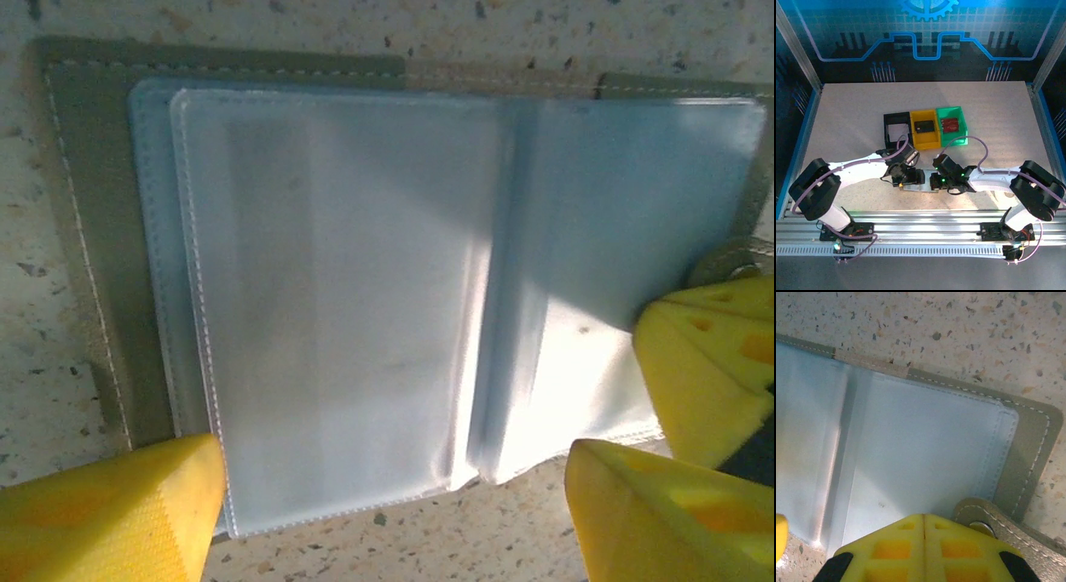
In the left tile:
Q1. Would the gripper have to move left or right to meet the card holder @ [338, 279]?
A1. Left.

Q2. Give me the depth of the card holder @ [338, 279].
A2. 0.090 m.

